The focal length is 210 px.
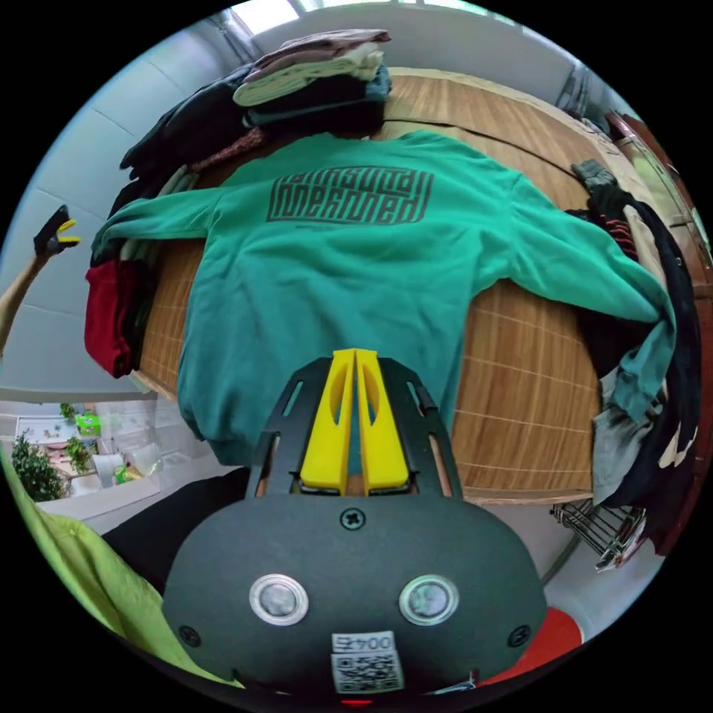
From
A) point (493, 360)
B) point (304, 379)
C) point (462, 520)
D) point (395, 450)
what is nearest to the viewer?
point (462, 520)

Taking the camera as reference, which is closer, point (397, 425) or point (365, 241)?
point (397, 425)

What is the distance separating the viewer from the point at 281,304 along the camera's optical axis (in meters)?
0.273

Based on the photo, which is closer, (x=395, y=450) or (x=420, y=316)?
(x=395, y=450)

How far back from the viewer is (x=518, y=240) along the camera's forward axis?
200mm

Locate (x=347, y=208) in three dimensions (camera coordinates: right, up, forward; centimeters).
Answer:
(-1.9, 23.2, 26.5)

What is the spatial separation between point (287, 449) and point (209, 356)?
301 millimetres

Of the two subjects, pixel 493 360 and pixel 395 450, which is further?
pixel 493 360

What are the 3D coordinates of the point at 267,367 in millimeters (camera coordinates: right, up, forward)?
(-126, -8, 268)

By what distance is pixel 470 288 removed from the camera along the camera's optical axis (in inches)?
8.44

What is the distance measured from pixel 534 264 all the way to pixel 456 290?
129 mm

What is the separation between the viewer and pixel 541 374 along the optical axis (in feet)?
0.699

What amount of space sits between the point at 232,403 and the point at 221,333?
0.361 ft

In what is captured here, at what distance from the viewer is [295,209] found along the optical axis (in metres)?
0.278

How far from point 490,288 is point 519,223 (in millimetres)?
113

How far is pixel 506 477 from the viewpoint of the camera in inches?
8.26

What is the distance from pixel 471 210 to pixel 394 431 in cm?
32.5

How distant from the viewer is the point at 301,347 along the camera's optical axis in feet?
0.863

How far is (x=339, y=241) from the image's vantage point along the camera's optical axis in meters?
0.265

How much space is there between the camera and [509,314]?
226mm

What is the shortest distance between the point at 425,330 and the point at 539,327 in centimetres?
16.9

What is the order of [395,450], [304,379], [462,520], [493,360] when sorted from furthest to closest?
[493,360] → [304,379] → [395,450] → [462,520]

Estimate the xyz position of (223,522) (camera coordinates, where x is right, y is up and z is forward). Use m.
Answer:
(-0.037, -0.044, 0.039)
